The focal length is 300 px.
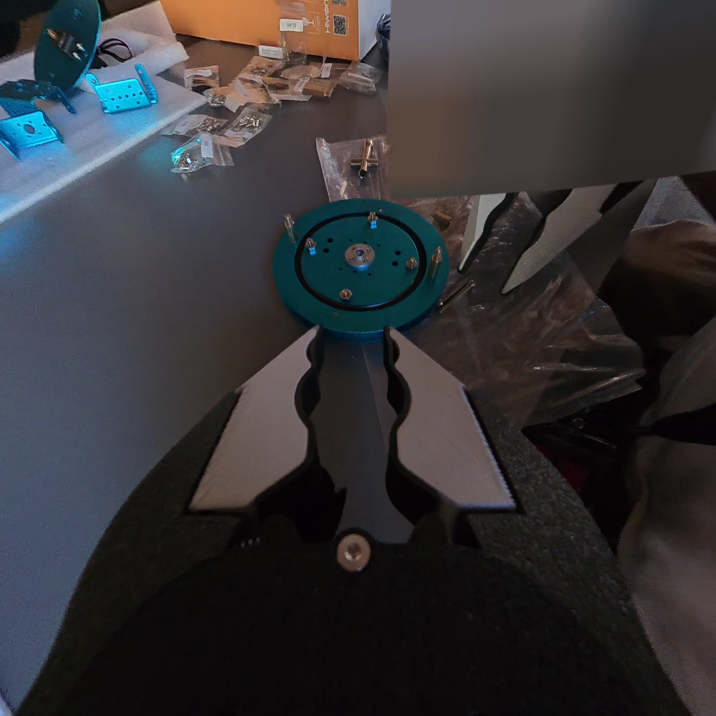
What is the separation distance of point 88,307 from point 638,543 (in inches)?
18.09

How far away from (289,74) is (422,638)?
1.633 ft

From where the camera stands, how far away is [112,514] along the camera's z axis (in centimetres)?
16.2

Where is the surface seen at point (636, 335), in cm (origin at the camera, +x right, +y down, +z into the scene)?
(34.7, -2.9, 37.5)

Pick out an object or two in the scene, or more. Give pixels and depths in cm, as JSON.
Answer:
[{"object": "orange box", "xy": [263, 23], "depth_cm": 37.5}, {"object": "round teal metal disc", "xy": [381, 288], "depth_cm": 19.4}, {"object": "cross-shaped metal wrench", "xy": [364, 157], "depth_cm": 28.4}]

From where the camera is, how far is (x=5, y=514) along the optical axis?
0.162 metres

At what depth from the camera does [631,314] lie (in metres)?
0.376

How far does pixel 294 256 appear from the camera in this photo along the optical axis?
0.206m

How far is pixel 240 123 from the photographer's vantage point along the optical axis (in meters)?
0.322

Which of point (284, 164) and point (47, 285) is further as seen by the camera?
point (284, 164)

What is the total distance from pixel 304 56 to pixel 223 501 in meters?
0.512

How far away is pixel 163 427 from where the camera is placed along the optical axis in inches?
7.17

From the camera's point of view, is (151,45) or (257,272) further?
(151,45)

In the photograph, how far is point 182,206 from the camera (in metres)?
0.268

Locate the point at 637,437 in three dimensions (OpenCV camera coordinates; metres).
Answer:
(0.263, 0.075, 0.282)

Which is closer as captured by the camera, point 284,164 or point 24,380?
point 24,380

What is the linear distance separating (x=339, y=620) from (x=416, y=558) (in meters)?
0.015

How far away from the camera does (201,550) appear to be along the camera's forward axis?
0.181 ft
